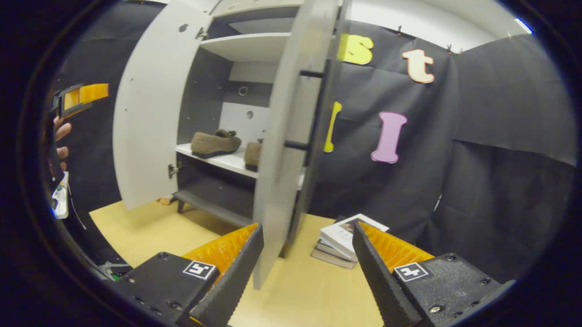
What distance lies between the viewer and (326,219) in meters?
0.833

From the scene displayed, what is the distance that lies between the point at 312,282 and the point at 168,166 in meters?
0.648

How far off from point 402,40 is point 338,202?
1129 millimetres

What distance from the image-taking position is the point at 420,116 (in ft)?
2.305

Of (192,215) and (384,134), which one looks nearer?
(192,215)

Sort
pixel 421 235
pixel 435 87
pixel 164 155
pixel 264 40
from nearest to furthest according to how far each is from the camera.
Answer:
pixel 264 40 < pixel 164 155 < pixel 435 87 < pixel 421 235

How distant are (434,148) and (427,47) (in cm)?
68.1

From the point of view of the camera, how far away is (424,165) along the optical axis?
0.750m

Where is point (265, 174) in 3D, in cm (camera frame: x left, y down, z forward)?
(2.9, 1.4, 20.1)

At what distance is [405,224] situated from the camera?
2.808ft

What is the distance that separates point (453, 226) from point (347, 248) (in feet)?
2.111

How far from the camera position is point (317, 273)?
18.53 inches

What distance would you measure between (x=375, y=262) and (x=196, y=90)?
0.768 m

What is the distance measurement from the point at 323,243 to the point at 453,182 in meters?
0.748

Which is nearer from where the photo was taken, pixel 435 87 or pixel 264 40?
pixel 264 40

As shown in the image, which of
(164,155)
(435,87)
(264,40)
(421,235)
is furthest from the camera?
(421,235)

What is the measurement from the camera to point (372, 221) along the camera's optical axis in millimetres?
659

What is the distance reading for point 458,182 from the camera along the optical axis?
1.979ft

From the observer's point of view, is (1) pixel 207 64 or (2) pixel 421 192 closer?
(1) pixel 207 64

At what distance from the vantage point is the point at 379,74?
724 mm

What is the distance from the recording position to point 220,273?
0.077 meters

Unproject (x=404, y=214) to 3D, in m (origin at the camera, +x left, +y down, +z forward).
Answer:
(-0.647, 0.346, 0.849)

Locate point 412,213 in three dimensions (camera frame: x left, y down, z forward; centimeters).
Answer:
(-68.9, 33.9, 82.4)
